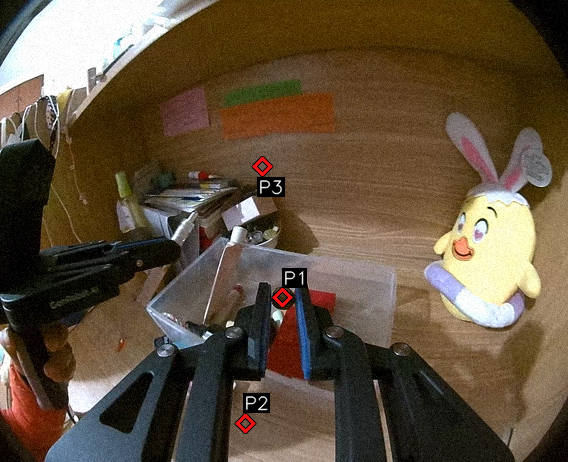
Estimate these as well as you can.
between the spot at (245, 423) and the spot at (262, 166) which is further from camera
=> spot at (262, 166)
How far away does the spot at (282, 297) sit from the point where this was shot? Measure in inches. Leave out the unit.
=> 5
